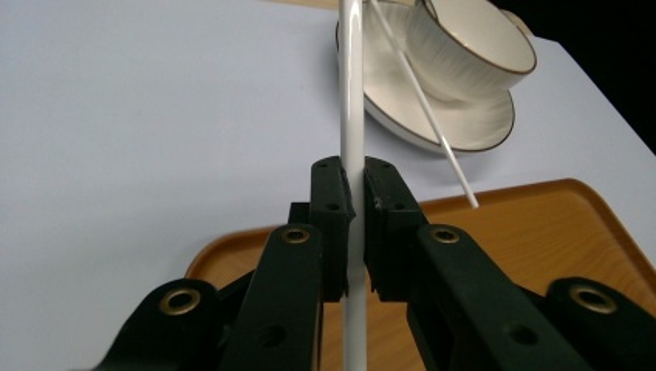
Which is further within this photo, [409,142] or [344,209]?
[409,142]

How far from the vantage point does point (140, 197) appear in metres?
0.179

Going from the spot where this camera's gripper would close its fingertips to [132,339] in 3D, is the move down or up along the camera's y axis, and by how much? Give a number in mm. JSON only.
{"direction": "down", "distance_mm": 17}

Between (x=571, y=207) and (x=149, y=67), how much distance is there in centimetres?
37.6

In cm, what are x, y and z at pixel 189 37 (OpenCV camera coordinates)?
(-10.3, -11.1, 25.1)

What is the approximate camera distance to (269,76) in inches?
10.27

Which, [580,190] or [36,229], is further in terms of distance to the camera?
[580,190]

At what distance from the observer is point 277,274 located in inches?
2.46

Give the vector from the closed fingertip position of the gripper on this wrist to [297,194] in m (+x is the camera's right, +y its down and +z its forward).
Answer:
(-0.029, -0.001, 0.104)

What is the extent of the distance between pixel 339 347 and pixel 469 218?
0.473 ft

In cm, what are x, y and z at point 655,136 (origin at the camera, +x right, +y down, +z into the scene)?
(50.2, -7.3, 50.8)

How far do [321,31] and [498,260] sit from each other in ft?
0.825

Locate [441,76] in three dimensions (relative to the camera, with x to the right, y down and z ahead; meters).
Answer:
(0.094, -0.089, 0.273)

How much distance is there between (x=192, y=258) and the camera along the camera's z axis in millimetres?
175

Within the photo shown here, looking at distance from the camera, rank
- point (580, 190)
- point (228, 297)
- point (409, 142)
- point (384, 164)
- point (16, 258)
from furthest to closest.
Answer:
1. point (580, 190)
2. point (409, 142)
3. point (16, 258)
4. point (384, 164)
5. point (228, 297)

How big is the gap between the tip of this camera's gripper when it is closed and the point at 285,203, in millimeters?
104

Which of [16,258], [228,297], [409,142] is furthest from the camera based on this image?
[409,142]

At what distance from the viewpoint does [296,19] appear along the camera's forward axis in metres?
0.312

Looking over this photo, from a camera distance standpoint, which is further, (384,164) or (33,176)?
(33,176)

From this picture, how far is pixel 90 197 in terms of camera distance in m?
0.170

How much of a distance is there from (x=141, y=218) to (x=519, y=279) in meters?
0.253

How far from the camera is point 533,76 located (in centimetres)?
43.4

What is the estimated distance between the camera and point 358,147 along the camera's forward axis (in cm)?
10.2

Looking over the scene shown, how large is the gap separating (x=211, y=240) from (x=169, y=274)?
1.04 inches

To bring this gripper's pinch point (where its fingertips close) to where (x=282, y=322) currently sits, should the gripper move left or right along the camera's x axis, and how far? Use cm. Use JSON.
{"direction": "left", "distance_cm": 1.8}

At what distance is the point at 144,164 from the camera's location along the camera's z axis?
189 millimetres
